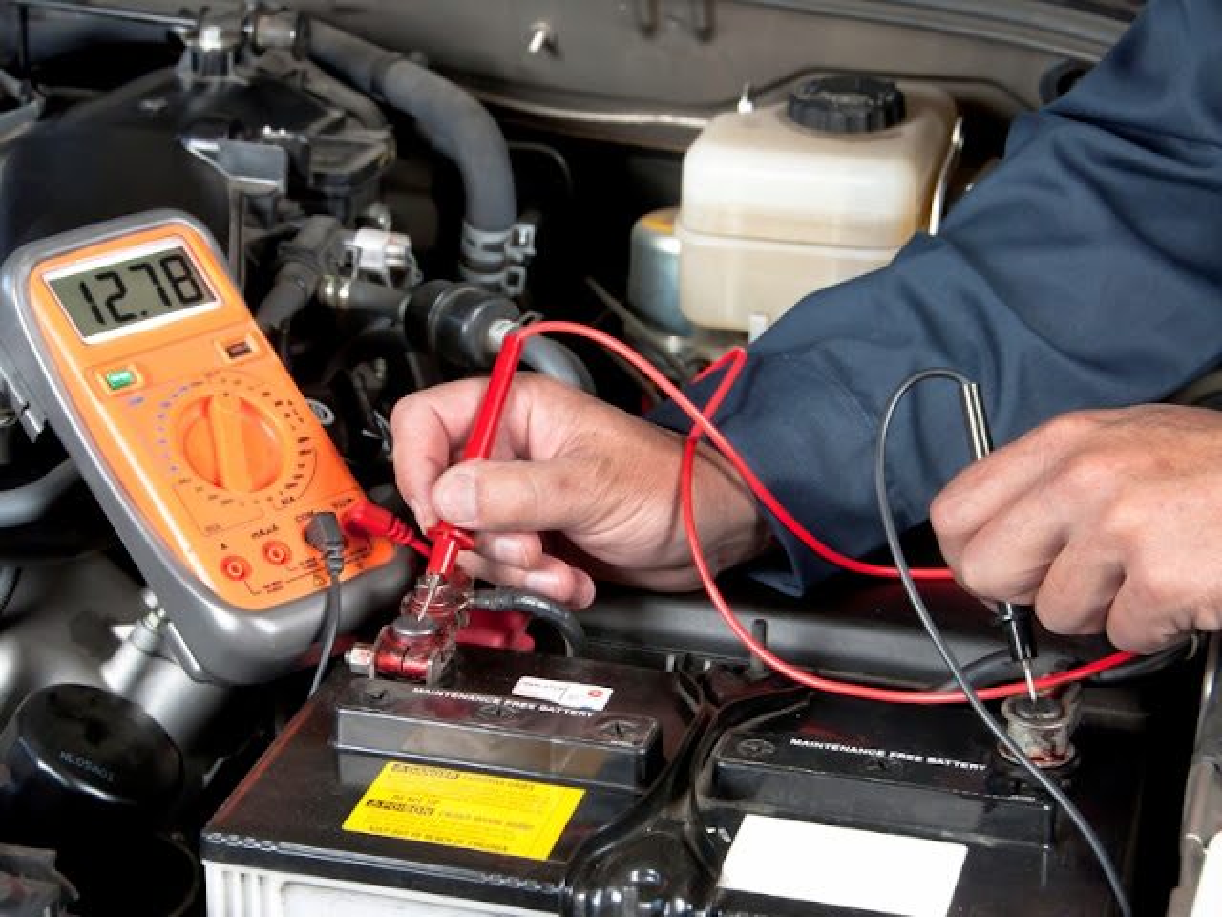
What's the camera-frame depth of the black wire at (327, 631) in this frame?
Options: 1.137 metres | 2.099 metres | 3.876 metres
1.137 metres
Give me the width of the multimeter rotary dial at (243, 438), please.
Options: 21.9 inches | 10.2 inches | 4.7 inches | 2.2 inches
2.2 inches
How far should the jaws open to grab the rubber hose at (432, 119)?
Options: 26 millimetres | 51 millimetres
26 millimetres
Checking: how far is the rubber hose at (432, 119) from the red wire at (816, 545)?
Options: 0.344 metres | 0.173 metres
0.344 metres
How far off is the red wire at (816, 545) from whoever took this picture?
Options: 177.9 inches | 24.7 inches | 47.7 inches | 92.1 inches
47.7 inches
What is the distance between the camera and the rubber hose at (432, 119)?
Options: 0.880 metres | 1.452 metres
1.452 metres
